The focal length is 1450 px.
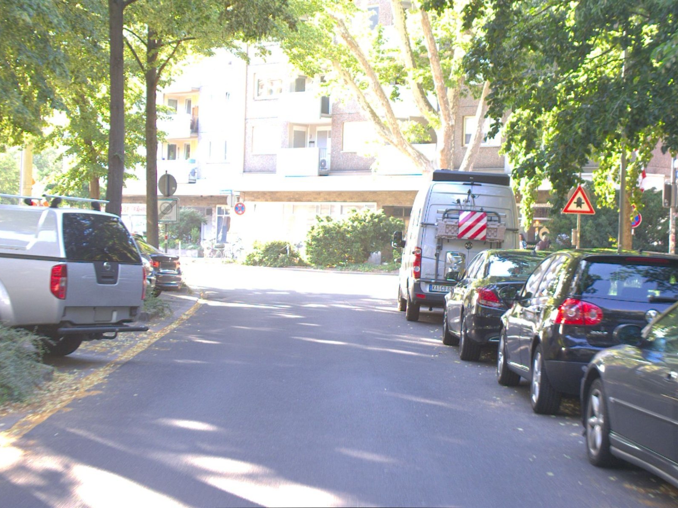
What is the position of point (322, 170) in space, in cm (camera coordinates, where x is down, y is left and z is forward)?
(-403, 79, 7088)

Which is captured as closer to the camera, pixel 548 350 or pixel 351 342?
pixel 548 350

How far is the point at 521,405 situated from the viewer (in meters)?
13.4

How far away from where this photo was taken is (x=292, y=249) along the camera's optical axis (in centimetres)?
6226

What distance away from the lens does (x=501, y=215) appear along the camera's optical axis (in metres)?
25.7

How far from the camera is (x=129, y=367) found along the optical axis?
54.2 feet

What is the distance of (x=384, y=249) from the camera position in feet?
194

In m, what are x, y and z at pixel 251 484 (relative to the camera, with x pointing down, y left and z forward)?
(1.39, 0.53, 8.83)

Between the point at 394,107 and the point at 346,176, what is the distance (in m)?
4.00

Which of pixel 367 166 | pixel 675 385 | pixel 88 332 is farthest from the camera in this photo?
pixel 367 166

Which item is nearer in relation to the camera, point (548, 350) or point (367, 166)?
point (548, 350)

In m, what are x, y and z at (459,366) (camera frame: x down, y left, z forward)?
(1.34, -1.45, 17.39)

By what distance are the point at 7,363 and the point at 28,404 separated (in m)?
0.50

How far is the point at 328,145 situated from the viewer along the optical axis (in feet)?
242

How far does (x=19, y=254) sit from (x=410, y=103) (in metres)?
51.4

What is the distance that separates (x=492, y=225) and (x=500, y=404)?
12684 mm

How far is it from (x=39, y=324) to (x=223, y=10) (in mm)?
13703

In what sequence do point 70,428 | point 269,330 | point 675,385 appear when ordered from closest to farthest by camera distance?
point 675,385
point 70,428
point 269,330

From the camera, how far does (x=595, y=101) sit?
24.8m

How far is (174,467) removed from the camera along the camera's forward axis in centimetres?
939

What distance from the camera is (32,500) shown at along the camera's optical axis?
27.0 feet

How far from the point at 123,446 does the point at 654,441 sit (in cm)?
384
